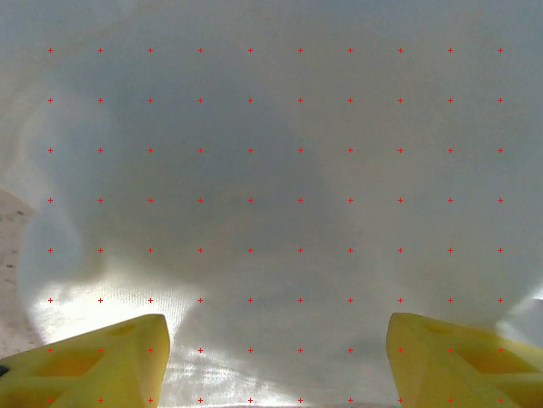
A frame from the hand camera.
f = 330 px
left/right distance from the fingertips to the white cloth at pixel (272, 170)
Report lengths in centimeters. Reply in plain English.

0.2 centimeters left or so.

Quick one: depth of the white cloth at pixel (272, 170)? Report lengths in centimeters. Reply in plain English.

Somewhere near 10.3 centimeters.

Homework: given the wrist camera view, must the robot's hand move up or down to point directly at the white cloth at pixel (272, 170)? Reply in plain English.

Up from the camera's view.

